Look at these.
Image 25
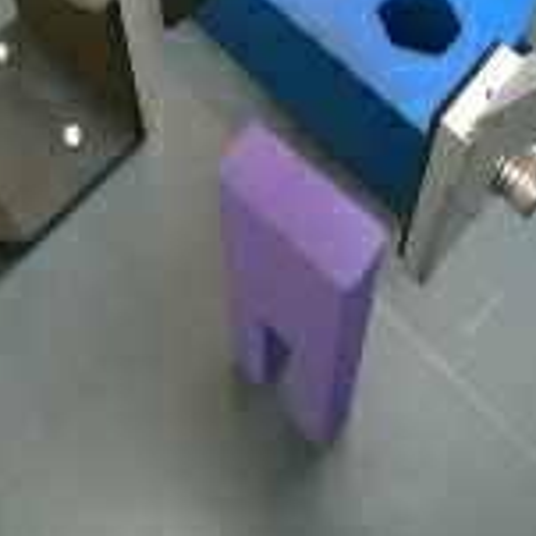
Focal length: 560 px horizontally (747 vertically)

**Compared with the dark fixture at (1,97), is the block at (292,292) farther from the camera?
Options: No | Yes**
No

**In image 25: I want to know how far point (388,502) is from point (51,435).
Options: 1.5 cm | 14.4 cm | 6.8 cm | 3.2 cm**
14.4 cm

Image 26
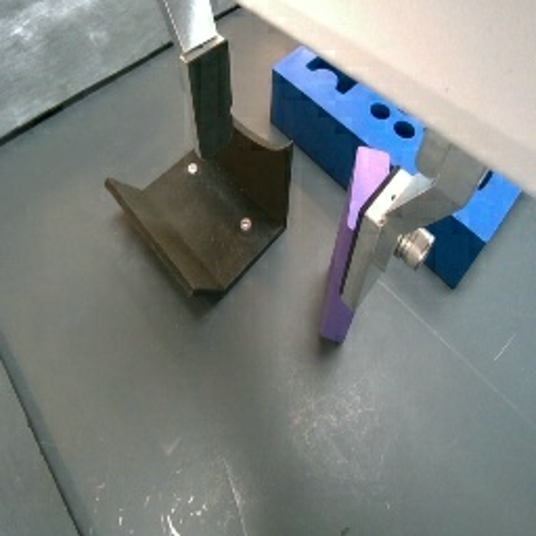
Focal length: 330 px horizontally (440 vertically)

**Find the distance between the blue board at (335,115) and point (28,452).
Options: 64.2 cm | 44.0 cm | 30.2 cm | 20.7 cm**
30.2 cm

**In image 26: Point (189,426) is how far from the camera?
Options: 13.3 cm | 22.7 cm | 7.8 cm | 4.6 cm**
22.7 cm

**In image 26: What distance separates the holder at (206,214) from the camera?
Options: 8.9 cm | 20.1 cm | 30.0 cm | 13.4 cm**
30.0 cm

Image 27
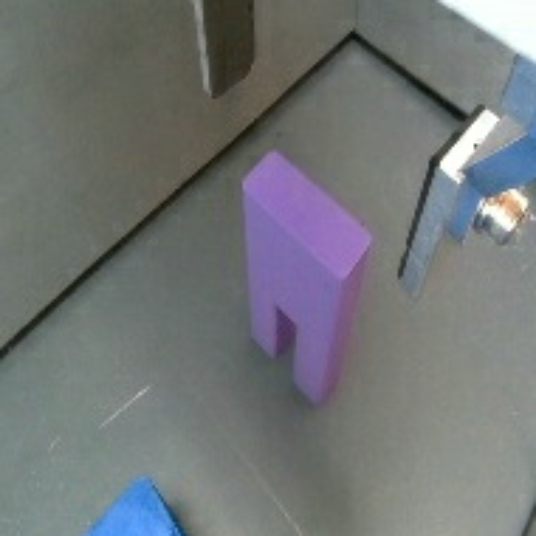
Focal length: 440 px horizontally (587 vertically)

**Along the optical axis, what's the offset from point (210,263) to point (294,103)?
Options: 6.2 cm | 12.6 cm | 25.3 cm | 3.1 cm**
6.2 cm

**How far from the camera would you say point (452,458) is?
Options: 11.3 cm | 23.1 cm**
23.1 cm

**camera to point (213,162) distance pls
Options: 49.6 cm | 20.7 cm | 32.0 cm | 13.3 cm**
32.0 cm

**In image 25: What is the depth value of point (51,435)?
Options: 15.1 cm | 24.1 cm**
24.1 cm

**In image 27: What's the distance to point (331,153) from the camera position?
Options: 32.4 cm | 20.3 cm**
32.4 cm

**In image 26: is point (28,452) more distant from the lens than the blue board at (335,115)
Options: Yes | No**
No

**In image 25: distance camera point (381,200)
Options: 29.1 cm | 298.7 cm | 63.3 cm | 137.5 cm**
29.1 cm

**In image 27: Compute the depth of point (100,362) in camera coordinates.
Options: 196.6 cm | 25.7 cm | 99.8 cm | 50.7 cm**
25.7 cm

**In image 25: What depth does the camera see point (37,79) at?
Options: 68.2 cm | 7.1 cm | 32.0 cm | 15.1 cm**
32.0 cm

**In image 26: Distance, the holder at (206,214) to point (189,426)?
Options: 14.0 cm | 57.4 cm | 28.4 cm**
14.0 cm

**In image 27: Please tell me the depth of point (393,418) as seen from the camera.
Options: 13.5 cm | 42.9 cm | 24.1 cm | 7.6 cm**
24.1 cm

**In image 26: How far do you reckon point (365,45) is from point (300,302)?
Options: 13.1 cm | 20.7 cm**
20.7 cm

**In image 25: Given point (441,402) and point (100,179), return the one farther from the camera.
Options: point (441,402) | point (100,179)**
point (100,179)

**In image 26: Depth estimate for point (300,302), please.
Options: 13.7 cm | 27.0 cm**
27.0 cm

